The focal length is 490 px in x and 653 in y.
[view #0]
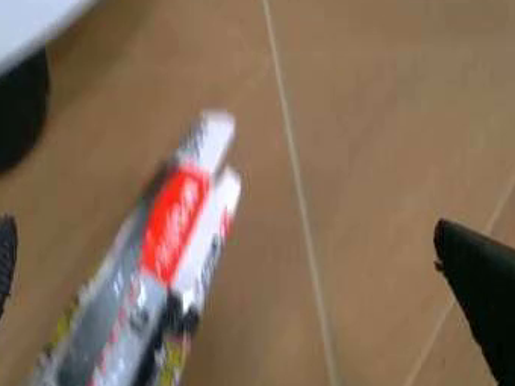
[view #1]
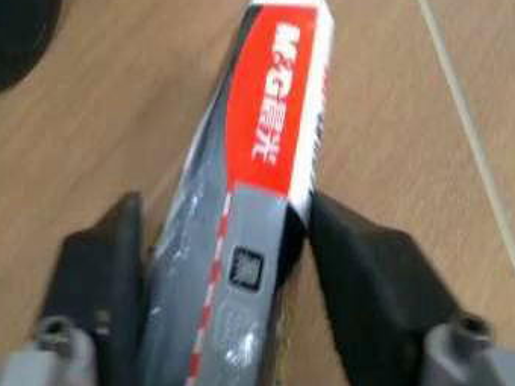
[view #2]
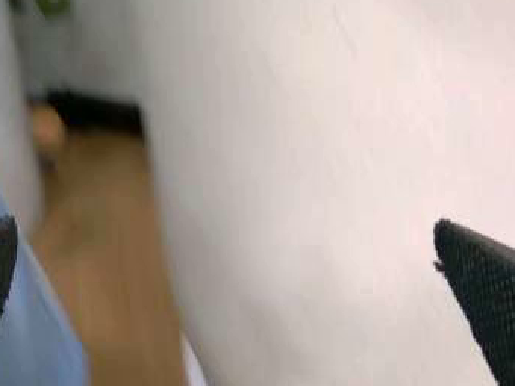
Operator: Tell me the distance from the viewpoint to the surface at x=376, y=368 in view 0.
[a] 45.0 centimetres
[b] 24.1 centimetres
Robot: b
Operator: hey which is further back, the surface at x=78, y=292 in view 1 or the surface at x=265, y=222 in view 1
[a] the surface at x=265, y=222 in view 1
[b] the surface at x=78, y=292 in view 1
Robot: a
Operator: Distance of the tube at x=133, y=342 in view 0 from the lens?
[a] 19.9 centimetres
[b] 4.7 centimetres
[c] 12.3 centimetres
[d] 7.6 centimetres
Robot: a
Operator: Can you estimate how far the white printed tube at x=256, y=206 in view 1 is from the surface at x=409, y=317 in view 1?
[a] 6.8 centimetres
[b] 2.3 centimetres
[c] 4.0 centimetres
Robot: c
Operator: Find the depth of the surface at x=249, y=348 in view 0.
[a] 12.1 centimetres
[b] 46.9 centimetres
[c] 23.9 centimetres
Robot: c
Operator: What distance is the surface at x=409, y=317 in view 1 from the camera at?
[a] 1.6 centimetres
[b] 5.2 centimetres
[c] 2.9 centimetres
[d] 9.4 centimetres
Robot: d
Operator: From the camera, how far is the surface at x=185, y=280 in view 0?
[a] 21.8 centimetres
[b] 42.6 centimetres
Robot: a
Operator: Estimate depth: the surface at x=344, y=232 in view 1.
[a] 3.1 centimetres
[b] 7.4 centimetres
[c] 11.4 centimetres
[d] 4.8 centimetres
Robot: c
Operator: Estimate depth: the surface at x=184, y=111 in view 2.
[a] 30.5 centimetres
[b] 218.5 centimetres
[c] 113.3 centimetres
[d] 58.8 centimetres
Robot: a
